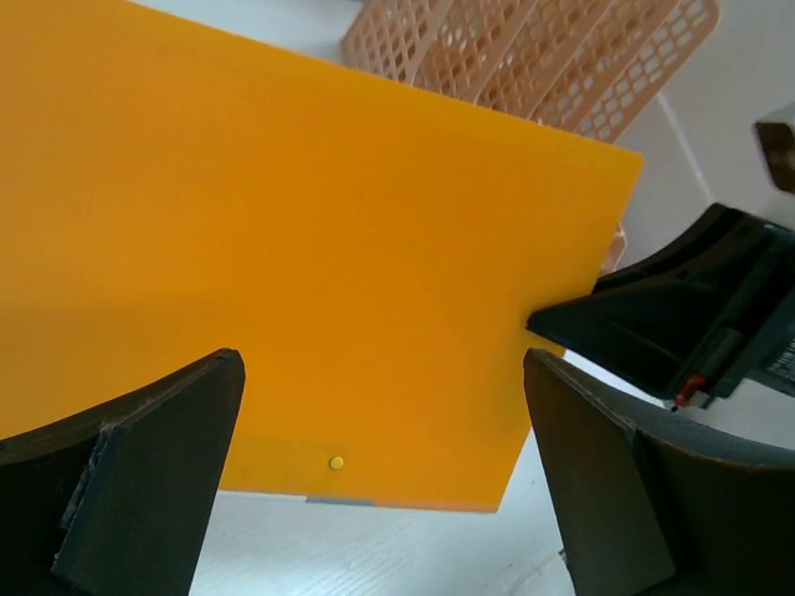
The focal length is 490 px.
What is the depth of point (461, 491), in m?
0.30
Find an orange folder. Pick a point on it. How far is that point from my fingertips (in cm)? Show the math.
Where the fingertips would meet: pixel (381, 358), depth ≈ 14.9 cm
Orange folder: pixel (214, 189), depth ≈ 21.0 cm
Forward = object depth - fingertip depth = 21.0 - 14.9 = 6.1 cm
Right of the fingertips ≈ -7.5 cm
Down from the fingertips ≈ -6.7 cm
Straight-line distance = √(forward² + right² + down²) = √(6.1² + (-7.5)² + (-6.7)²) = 11.8 cm
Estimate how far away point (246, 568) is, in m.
0.34
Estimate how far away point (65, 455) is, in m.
0.07
